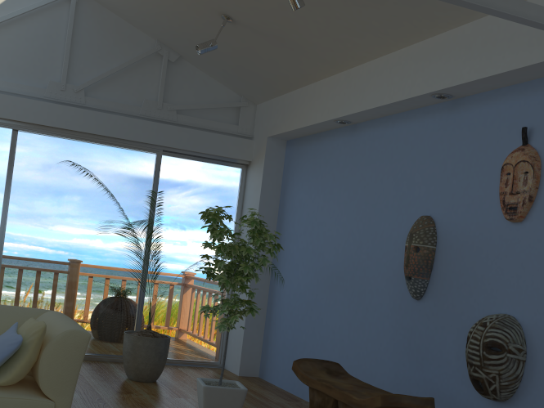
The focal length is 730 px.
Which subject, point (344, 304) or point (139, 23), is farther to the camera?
point (139, 23)

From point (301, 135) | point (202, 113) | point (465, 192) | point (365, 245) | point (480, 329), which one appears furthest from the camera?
point (202, 113)

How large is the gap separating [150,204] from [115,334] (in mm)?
1291

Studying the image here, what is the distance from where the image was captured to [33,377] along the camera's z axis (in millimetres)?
3449

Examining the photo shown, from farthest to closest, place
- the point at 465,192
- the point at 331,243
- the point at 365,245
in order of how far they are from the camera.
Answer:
the point at 331,243
the point at 365,245
the point at 465,192

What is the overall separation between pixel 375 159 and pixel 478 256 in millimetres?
1369

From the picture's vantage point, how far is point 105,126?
639cm

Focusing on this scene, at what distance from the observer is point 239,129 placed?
6961 mm

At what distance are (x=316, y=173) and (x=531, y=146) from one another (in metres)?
2.43

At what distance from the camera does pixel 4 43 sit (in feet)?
20.2

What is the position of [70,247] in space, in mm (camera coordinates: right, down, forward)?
(-1776, 381, 6298)

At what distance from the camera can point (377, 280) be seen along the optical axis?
5.08 m

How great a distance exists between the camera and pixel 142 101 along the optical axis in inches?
261

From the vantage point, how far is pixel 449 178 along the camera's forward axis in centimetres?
453

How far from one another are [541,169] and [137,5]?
12.2ft

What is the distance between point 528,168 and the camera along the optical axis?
12.8 ft

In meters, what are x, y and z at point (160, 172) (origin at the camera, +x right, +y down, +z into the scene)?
(-1.03, -0.29, 6.71)

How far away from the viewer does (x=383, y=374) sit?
4843mm

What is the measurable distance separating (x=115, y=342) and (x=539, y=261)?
397 centimetres

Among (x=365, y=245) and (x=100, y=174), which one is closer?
(x=365, y=245)

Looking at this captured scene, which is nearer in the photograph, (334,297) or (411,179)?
(411,179)

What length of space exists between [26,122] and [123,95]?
0.92 m

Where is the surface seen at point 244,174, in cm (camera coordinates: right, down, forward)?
(-27, -28, 703)
